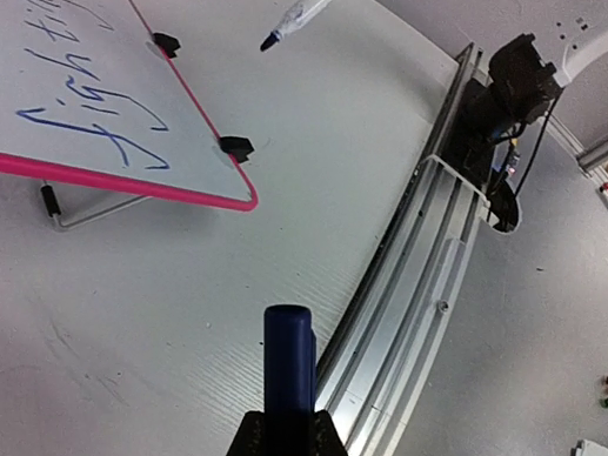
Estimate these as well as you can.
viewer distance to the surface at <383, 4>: 60 cm
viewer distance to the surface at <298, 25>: 13 cm
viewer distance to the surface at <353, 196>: 40 cm
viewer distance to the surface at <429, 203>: 43 cm
